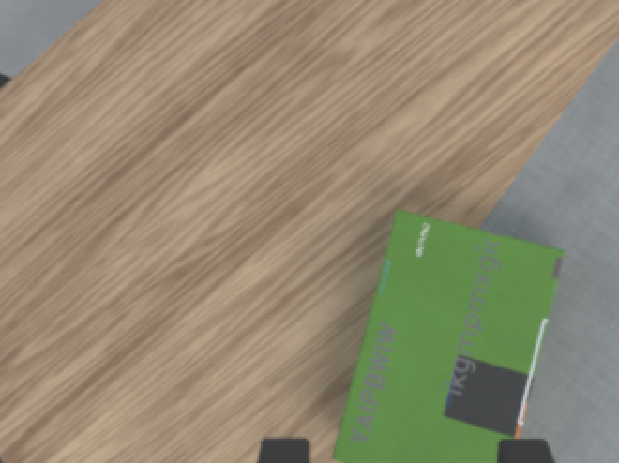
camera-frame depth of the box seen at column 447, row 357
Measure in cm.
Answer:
about 34.8 cm
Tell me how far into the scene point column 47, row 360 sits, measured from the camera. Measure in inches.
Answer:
about 16.9 in
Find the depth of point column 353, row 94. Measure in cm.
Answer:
about 40.0 cm
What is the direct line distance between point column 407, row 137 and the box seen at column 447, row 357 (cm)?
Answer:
about 10.9 cm
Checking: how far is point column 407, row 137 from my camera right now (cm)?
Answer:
about 39.2 cm
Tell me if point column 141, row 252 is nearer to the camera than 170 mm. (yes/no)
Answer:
no
